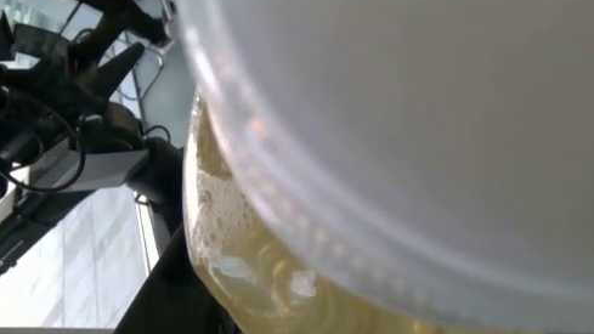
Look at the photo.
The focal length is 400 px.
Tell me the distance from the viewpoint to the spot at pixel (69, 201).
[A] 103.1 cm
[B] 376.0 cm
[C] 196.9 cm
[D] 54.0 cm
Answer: D
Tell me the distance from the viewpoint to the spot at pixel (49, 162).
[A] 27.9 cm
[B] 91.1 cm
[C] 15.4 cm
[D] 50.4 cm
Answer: D
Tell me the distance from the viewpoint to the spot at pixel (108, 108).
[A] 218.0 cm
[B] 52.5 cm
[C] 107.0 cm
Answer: B
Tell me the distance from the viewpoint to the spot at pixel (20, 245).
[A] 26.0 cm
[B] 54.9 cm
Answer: B
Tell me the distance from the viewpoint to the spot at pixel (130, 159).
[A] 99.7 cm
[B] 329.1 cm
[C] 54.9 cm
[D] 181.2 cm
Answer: C
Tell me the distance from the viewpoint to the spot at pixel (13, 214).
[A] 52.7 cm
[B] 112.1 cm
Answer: A
